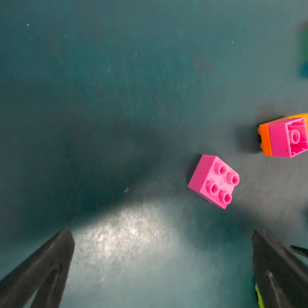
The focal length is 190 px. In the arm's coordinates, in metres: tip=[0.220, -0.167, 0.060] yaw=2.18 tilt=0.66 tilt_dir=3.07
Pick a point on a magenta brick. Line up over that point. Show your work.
Magenta brick: at (214, 181)
Going straight down, the gripper lands at: (135, 211)
Error right in the image ≈ 0.061 m
Error up in the image ≈ 0.019 m
Image right, in the arm's axes = (cos(yaw), sin(yaw)) = (cos(2.18), sin(2.18)) = (-0.572, 0.820)
Image up, in the arm's axes = (-sin(yaw), cos(yaw)) = (-0.820, -0.572)
Move = error right × image right + error up × image up = 0.061 × (-0.572, 0.820) + 0.019 × (-0.820, -0.572) = (-0.050, 0.039) m
New position = tip + move = (0.220, -0.167) + (-0.050, 0.039) = (0.170, -0.128) m
Length of the move = √((-0.050)² + 0.039²) = 0.063 m
Lined up already (within 0.02 m)? 0.063 ≥ 0.02, so no
